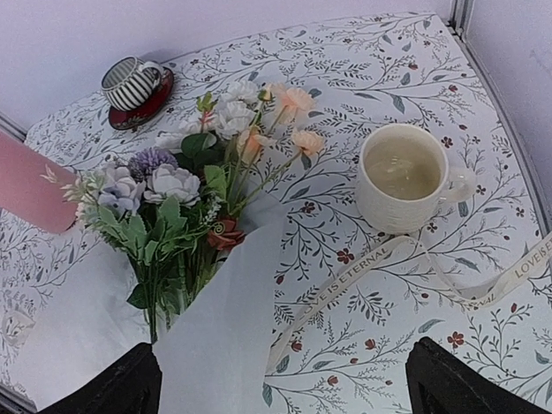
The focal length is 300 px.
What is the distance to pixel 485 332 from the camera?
0.845 ft

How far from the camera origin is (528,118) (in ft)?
1.111

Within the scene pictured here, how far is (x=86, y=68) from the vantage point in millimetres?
548

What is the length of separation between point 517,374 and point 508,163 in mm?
268

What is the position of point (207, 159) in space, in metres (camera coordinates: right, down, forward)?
(-0.087, -0.060, 0.371)

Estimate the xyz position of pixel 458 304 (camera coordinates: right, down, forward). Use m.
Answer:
(0.202, 0.107, 0.279)

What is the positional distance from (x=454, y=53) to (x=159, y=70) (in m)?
0.518

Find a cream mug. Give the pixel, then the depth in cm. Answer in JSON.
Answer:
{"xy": [406, 178], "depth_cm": 33.6}

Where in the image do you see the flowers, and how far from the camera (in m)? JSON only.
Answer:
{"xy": [182, 200], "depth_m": 0.287}

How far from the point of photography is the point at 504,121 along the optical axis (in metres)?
0.365

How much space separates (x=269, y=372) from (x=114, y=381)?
27.5 cm

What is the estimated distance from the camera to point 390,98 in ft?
1.304

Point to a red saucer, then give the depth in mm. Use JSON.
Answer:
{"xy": [128, 118], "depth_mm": 513}

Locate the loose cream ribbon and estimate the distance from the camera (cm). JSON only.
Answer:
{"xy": [376, 258], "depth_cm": 31.5}

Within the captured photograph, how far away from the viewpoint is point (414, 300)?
294 millimetres

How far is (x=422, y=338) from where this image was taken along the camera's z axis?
91 millimetres

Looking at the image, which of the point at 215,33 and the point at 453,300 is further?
the point at 215,33

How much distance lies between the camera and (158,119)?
50.1cm

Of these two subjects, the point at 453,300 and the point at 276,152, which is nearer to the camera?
the point at 453,300

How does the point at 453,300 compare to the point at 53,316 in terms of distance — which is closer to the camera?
the point at 453,300

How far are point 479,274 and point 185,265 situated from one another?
1.138ft
